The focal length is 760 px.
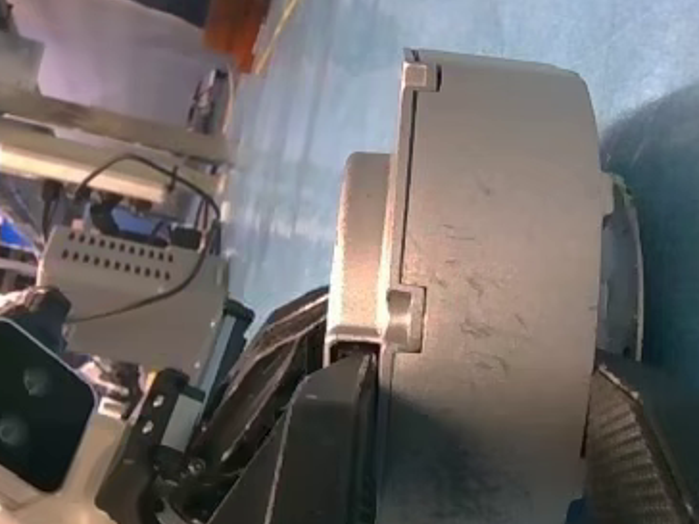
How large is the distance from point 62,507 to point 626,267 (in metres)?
0.163

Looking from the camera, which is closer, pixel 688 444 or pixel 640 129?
pixel 688 444

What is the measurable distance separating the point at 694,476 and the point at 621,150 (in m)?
0.092

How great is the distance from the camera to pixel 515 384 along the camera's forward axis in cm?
8.8

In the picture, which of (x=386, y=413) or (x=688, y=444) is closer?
(x=688, y=444)

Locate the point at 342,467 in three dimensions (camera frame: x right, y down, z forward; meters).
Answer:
(-0.001, 0.020, 0.072)

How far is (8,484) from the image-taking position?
196mm

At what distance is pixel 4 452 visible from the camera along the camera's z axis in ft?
0.640

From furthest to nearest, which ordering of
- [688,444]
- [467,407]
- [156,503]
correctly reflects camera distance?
[156,503] > [467,407] > [688,444]

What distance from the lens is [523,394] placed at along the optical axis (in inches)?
3.48

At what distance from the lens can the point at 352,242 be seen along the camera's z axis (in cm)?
10.5

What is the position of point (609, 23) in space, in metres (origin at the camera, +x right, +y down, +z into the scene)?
(0.056, -0.051, 0.160)

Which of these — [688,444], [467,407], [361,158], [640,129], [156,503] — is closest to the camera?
[688,444]

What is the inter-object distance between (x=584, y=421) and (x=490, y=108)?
4.2 cm

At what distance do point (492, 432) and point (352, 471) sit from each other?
25 millimetres

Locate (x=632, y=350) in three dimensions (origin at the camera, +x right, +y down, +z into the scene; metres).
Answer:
(0.040, 0.012, 0.104)

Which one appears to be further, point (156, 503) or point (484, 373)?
point (156, 503)

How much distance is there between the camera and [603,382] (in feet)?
0.275

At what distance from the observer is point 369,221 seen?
0.347 ft

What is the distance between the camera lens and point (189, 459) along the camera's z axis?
7.27 inches

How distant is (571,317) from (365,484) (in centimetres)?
3.3

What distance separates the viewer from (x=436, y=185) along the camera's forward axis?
95mm

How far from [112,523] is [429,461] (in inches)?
5.42
